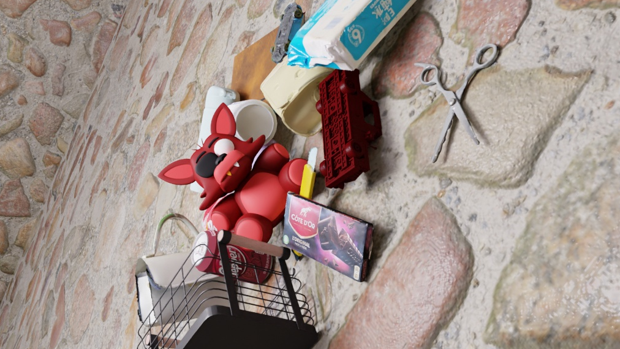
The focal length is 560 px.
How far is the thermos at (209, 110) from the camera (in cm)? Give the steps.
Opposite edges: (230, 89), (189, 189)
Actual span parallel to the image plane ≈ 20.7 cm
Apparent span = √((230 − 189)² + (189 − 89)²) = 108 px
Distance = focal length × actual span / apparent span = 560 × 20.7 / 108 = 107.3 cm
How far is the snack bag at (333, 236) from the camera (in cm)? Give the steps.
Opposite edges: (284, 220), (370, 254)
Actual span parallel to the image plane ≈ 11.8 cm
Apparent span = √((370 − 284)² + (254 − 220)²) = 92 px
Distance = focal length × actual span / apparent span = 560 × 11.8 / 92 = 71.8 cm
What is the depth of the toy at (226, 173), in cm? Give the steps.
Opposite edges: (161, 171), (268, 241)
Actual span parallel to the image plane ≈ 19.0 cm
Apparent span = √((268 − 161)² + (241 − 171)²) = 128 px
Distance = focal length × actual span / apparent span = 560 × 19.0 / 128 = 83.1 cm
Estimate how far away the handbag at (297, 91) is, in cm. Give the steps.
Opposite edges: (318, 66), (300, 135)
Actual span parallel to the image plane ≈ 11.0 cm
Apparent span = √((318 − 300)² + (135 − 66)²) = 71 px
Distance = focal length × actual span / apparent span = 560 × 11.0 / 71 = 86.8 cm
